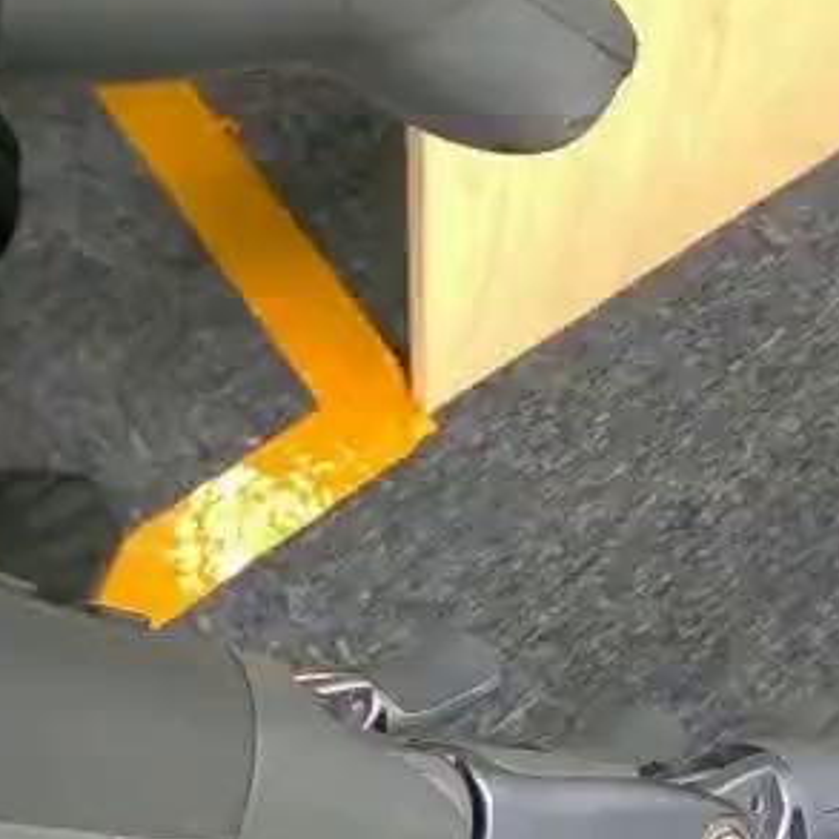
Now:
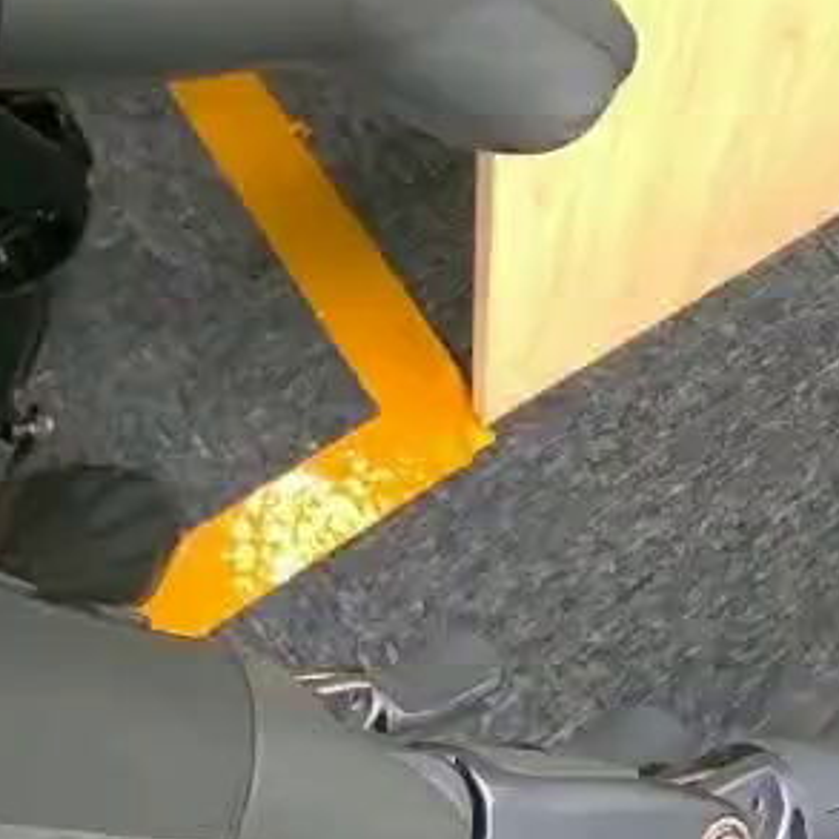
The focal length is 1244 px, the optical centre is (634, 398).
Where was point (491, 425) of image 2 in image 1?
[431, 414]
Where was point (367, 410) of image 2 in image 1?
[308, 404]
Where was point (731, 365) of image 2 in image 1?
[667, 347]
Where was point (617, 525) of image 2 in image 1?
[560, 508]
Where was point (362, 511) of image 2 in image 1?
[306, 504]
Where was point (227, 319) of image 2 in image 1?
[161, 317]
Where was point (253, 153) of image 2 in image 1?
[181, 151]
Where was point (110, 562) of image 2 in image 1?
[54, 564]
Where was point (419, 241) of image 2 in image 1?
[351, 235]
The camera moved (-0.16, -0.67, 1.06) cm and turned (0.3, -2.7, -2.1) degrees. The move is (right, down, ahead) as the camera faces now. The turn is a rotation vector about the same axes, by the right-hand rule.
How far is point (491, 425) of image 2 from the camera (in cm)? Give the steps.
Match in image 1: (431, 414)
Lens distortion: small
Without the rotation = (431, 414) rotated by (-0.3, 2.7, 2.1) degrees = (490, 414)
Disparity in y = 414 − 425 = -11 px
Pixels from centre = 414 − 398 = 16 px
Depth = (focal length × move down − pixels from centre × move ahead) ÷ disparity = (1244 × (-0.67) − 16 × 1.06) ÷ (-11) = (-833.48 − 16.96) ÷ (-11) = -850.44 ÷ (-11) = 77.3 cm
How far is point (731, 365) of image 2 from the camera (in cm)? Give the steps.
Match in image 1: (667, 347)
Lens distortion: small
Without the rotation = (667, 347) rotated by (-0.3, 2.7, 2.1) degrees = (727, 356)
Disparity in y = 356 − 365 = -9 px, too small to triangulate
Depth by eye ≈ 81.7 cm
